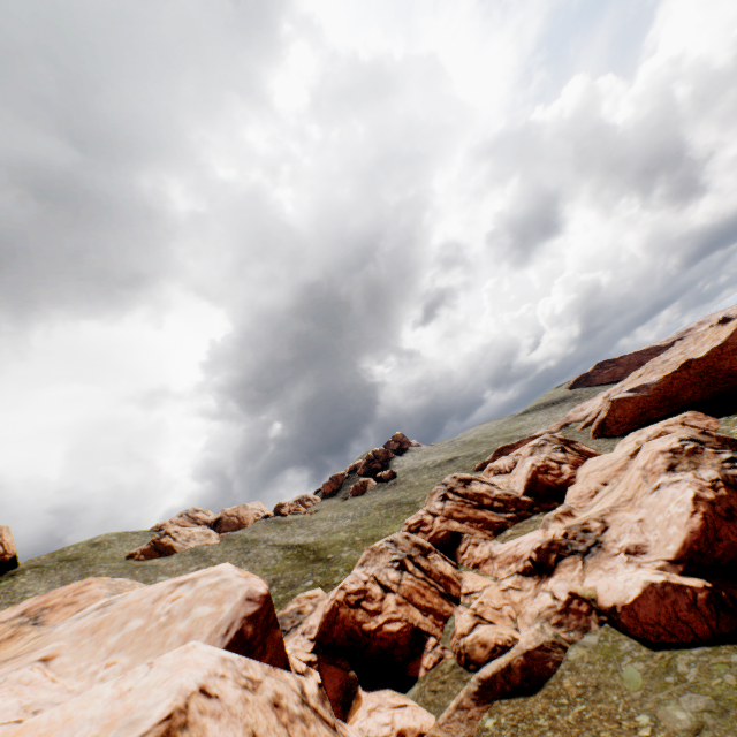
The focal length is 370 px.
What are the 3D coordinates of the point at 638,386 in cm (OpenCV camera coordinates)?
(4243, 280, 5791)

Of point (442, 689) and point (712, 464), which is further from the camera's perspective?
point (712, 464)

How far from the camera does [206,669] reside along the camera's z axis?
787 centimetres

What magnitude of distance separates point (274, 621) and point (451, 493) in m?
38.3

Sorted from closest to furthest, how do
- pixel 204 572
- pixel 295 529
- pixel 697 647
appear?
pixel 204 572, pixel 697 647, pixel 295 529

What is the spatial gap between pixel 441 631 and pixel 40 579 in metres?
79.1

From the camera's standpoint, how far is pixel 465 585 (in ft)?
112

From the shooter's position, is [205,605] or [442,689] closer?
[205,605]

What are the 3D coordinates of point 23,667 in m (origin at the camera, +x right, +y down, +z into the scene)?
(-10.73, 9.29, 11.46)

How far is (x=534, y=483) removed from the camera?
4666 cm

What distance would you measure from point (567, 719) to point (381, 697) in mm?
11428

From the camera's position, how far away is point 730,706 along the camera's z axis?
16.1m

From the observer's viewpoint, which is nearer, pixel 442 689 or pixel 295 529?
pixel 442 689

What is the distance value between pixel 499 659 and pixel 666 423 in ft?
122

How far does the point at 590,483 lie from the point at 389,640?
93.2 feet

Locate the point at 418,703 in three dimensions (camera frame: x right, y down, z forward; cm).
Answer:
(322, 2150, 2369)

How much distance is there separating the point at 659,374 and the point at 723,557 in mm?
47443

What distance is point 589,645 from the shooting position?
22.4 meters

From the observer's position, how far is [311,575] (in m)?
51.2

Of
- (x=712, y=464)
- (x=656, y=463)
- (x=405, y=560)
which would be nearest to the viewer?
(x=712, y=464)

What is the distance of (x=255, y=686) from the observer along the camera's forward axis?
8.27 meters

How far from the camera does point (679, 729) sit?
52.9 ft

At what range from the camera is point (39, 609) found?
16.5 meters
